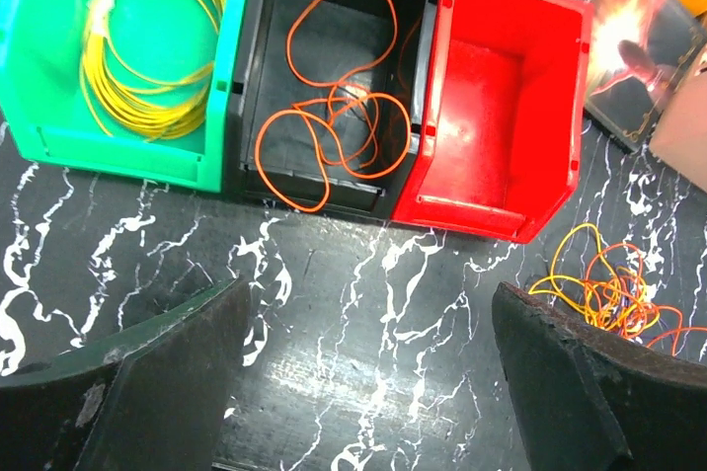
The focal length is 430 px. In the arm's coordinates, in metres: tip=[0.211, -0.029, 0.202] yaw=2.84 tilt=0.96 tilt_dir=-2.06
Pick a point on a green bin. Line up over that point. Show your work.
Green bin: at (23, 125)
Going straight down, the gripper lands at: (309, 274)
Error right in the image: about -0.174 m
Error up in the image: about 0.089 m
Image right, in the arm's axes = (cos(yaw), sin(yaw)) = (cos(2.84), sin(2.84)) = (-0.955, 0.297)
Image up, in the arm's axes = (-sin(yaw), cos(yaw)) = (-0.297, -0.955)
Move = error right * image right + error up * image up = -0.174 * (-0.955, 0.297) + 0.089 * (-0.297, -0.955) = (0.140, -0.137) m
Goal = tip + move = (0.211, -0.029) + (0.140, -0.137) = (0.351, -0.166) m
Distance to move = sqrt(0.140^2 + (-0.137)^2) = 0.196 m
Lined up before the move (within 0.02 m)? 0.196 >= 0.02, so no
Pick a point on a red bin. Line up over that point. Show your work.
Red bin: at (503, 116)
Going straight down, the gripper lands at: (309, 274)
Error right in the image: about 0.169 m
Error up in the image: about 0.138 m
Image right, in the arm's axes = (cos(yaw), sin(yaw)) = (cos(2.84), sin(2.84)) = (-0.955, 0.297)
Image up, in the arm's axes = (-sin(yaw), cos(yaw)) = (-0.297, -0.955)
Move = error right * image right + error up * image up = 0.169 * (-0.955, 0.297) + 0.138 * (-0.297, -0.955) = (-0.202, -0.082) m
Goal = tip + move = (0.211, -0.029) + (-0.202, -0.082) = (0.009, -0.111) m
Distance to move = sqrt((-0.202)^2 + (-0.082)^2) = 0.218 m
Lined up before the move (within 0.02 m)? 0.218 >= 0.02, so no
